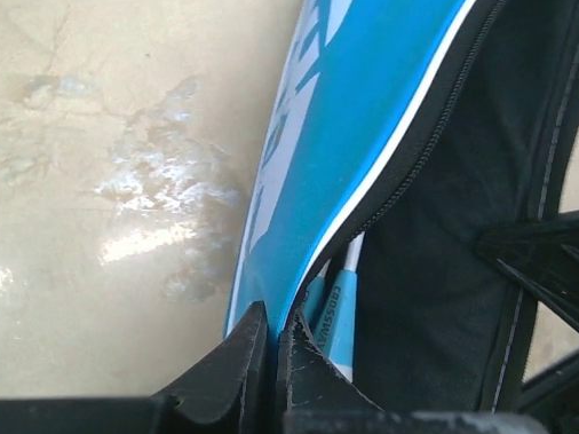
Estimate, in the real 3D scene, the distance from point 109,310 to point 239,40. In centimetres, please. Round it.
23 centimetres

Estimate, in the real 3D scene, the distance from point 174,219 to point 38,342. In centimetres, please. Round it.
12 centimetres

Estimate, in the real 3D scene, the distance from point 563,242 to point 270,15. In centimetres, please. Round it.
31 centimetres

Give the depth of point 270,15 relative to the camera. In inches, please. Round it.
15 inches

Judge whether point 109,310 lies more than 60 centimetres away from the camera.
no

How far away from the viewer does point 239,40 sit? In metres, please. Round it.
0.37 metres

